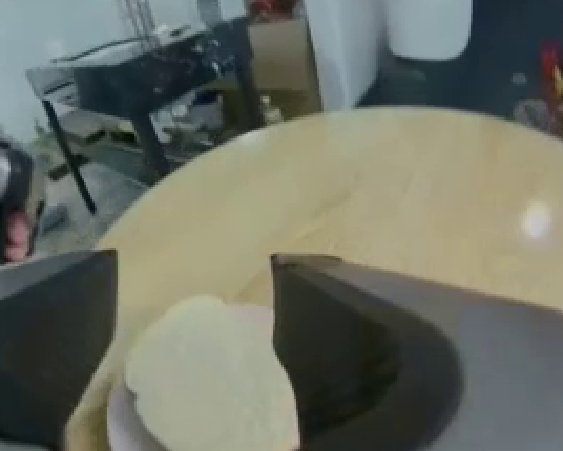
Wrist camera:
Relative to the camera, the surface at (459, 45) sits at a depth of 3 feet.
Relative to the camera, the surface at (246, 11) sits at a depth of 4 feet.
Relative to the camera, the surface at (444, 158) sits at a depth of 1 foot.
